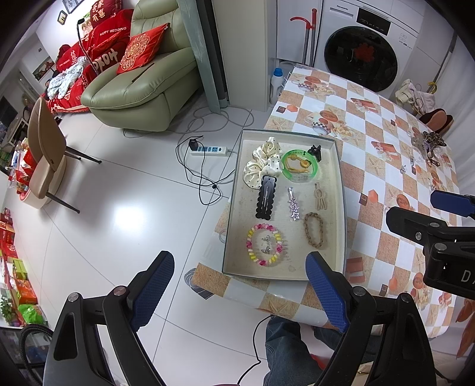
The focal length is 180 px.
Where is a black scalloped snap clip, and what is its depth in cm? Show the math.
Location: (267, 188)
Opposite edges: (262, 218), (269, 176)
Span in pixels = √((269 − 262)² + (218 − 176)²) = 43 px
True span ≈ 7.9 cm
Distance = focal length × true span ÷ span in pixels = 180 × 7.9 ÷ 43 = 33.1 cm
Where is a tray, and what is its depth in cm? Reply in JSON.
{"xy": [289, 267], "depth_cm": 29.8}
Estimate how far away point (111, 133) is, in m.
1.256
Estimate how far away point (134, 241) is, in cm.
92.5
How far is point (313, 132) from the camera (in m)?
0.398
